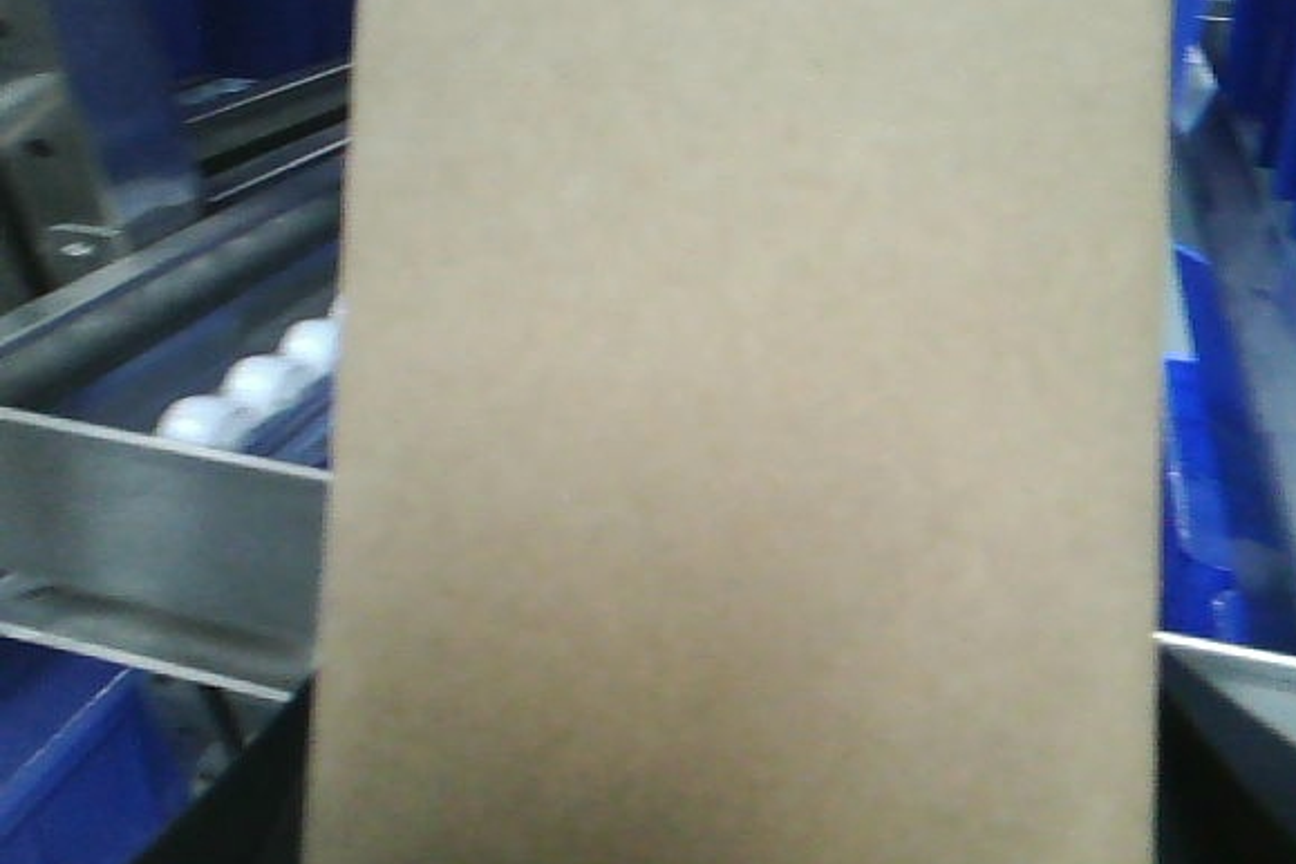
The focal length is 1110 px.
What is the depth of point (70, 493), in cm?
36.5
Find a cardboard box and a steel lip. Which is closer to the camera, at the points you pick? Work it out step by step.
Cardboard box: pixel (739, 448), depth: about 7.6 cm
Steel lip: pixel (157, 533), depth: about 36.3 cm
Depths: 7.6 < 36.3
Closer: cardboard box
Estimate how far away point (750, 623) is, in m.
0.076
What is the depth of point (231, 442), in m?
0.377
